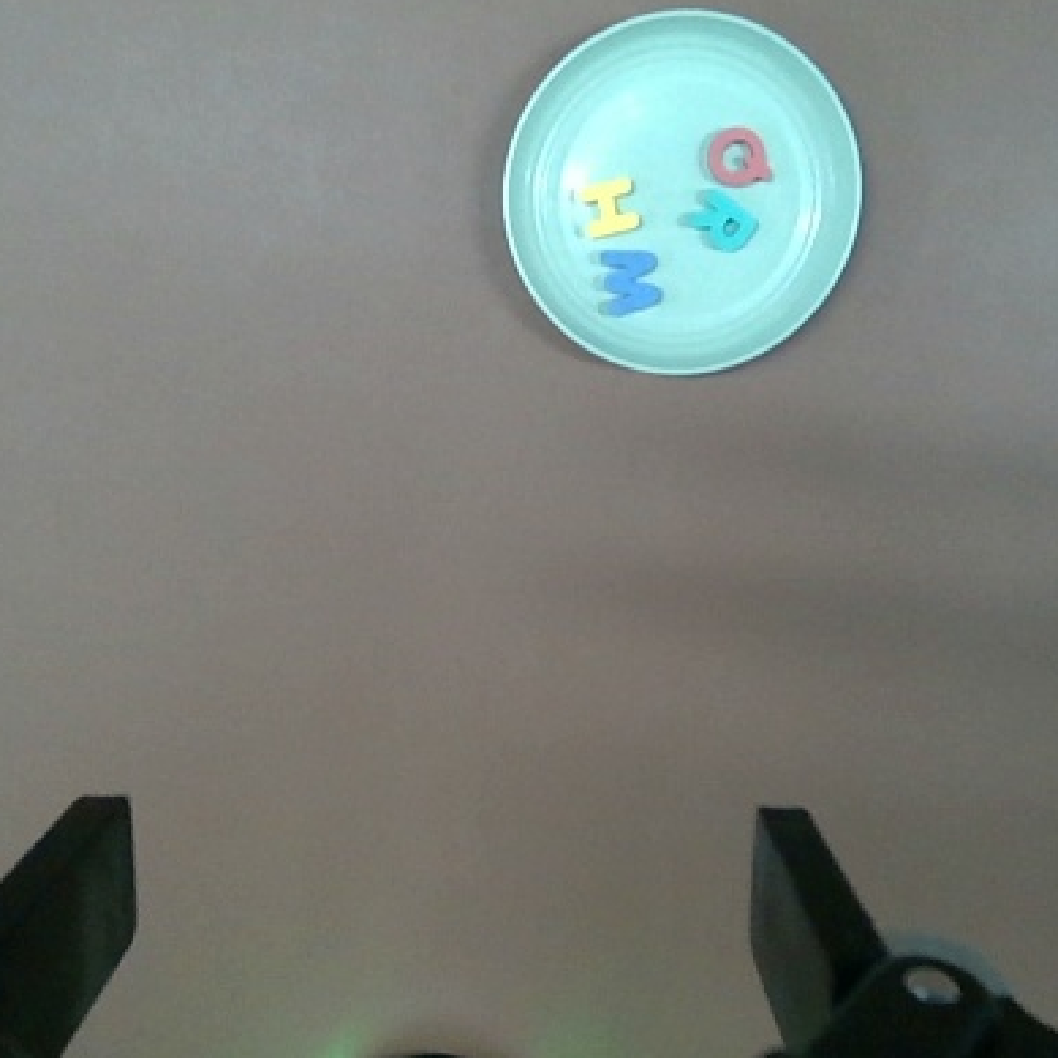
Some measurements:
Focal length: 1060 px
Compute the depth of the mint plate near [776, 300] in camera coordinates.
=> 0.61 m
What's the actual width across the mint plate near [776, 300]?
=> 0.20 m
